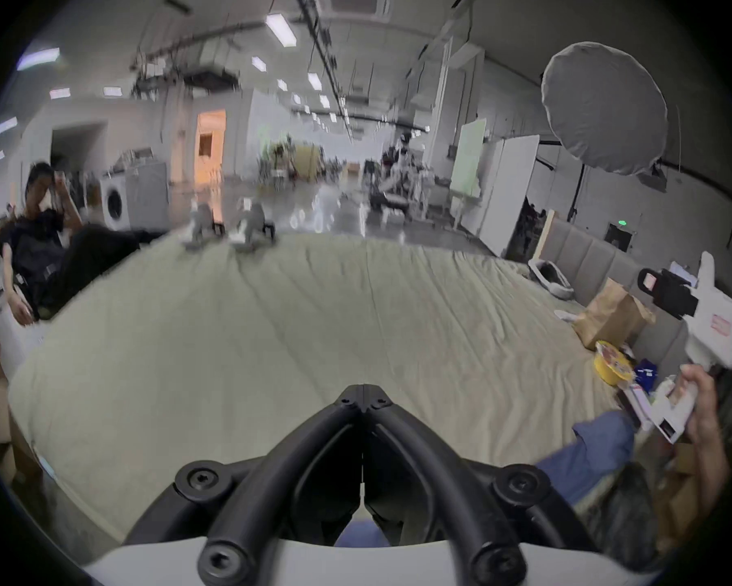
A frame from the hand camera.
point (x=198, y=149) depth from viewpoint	4643 mm
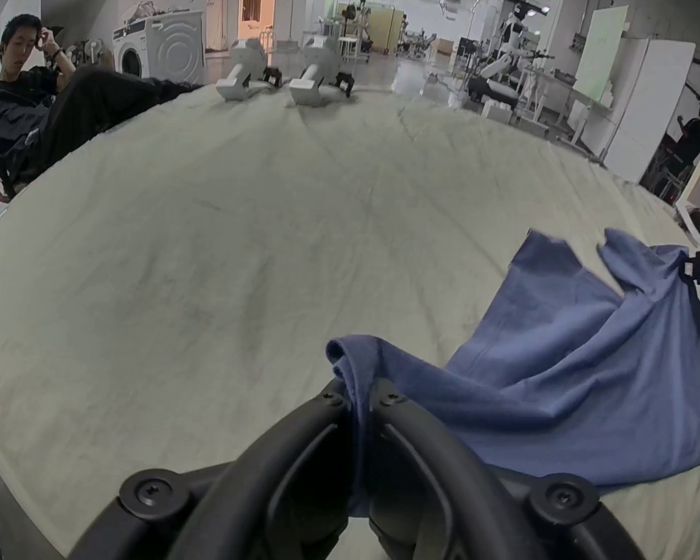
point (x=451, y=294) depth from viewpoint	281 mm
